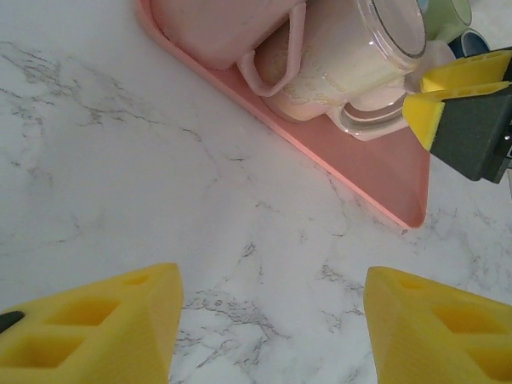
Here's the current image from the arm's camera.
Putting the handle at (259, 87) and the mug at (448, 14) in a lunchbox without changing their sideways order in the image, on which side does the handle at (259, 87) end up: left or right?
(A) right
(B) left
B

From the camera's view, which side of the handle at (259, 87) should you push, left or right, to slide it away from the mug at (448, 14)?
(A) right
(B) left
A

